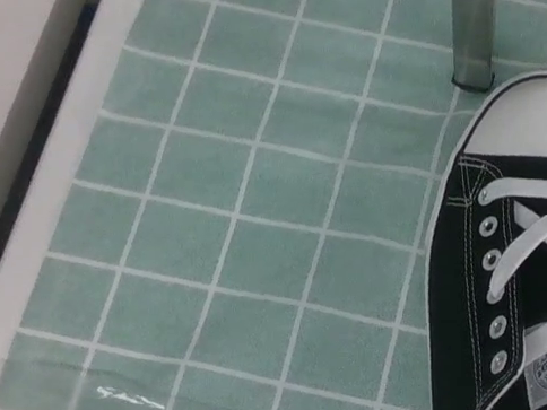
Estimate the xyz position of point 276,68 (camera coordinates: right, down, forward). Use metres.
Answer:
(0.002, -0.077, 0.580)

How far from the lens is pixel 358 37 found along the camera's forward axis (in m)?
0.580

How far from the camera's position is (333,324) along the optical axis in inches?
20.35

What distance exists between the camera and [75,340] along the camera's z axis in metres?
0.536

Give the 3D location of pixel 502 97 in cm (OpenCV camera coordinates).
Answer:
(11.4, -5.4, 50.0)

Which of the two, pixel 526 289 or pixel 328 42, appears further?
pixel 328 42

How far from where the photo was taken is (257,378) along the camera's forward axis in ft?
1.681

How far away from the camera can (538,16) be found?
22.74 inches

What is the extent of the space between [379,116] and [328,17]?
0.072 m

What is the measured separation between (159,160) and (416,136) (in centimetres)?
14.0

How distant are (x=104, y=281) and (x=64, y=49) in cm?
15.3

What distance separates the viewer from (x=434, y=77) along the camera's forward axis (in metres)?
0.563

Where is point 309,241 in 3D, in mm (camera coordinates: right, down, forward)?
(19, 19, 537)

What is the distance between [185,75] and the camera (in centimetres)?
58.8

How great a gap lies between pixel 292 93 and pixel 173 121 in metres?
0.067

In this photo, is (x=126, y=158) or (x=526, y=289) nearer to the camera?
(x=526, y=289)

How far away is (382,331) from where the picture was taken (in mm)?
512

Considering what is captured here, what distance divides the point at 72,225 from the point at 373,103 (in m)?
0.174

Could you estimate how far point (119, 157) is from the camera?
57.4 centimetres

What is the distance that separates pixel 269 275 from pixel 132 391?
3.47 inches
